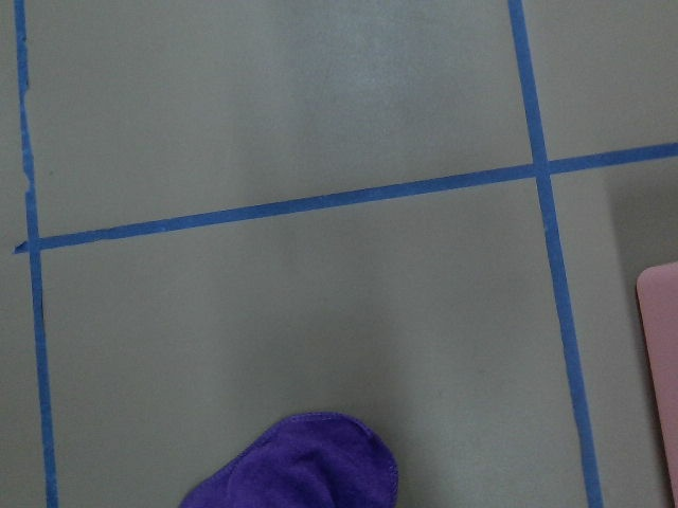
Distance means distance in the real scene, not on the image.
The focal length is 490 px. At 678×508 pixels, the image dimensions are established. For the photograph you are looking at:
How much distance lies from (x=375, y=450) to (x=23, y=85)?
0.414 metres

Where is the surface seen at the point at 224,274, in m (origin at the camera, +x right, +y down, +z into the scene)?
(-0.090, 0.017, 0.380)

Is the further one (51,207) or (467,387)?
(51,207)

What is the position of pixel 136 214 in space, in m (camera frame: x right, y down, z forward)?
(-0.163, -0.031, 0.392)

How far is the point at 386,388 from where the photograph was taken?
0.359 meters

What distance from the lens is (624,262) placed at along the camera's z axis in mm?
342

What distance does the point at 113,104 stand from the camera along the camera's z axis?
15.77 inches

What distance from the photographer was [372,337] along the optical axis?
362 millimetres

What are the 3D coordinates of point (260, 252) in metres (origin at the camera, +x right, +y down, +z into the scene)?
(-0.062, 0.000, 0.377)

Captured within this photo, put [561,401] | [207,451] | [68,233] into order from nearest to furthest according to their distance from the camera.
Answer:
[561,401] → [207,451] → [68,233]

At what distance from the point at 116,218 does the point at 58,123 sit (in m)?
0.097

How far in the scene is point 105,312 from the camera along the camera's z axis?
15.38 inches

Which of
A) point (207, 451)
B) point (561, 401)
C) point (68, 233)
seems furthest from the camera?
point (68, 233)

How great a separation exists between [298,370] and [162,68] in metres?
0.265

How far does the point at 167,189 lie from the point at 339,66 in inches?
6.54

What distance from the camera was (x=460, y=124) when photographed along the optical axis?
0.363 meters

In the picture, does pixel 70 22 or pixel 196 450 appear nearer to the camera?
pixel 196 450

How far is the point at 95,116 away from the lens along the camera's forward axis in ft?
1.319

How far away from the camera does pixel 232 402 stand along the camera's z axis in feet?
1.225

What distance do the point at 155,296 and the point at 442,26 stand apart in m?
0.303

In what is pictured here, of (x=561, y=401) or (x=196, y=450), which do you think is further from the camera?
(x=196, y=450)

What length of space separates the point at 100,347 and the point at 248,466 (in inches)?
5.99

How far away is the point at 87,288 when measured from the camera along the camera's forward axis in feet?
1.293
